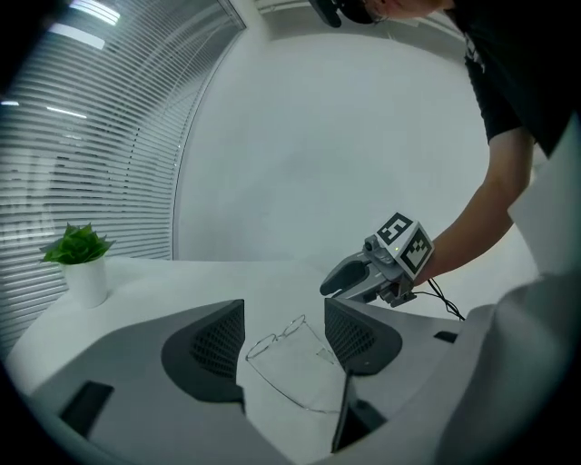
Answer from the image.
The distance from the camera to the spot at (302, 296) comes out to 0.372m.
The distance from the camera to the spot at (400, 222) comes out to 0.183m.
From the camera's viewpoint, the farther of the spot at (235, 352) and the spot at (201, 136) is the spot at (201, 136).
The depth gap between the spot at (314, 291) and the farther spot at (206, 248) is 0.322m.
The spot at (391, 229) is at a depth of 0.193m.
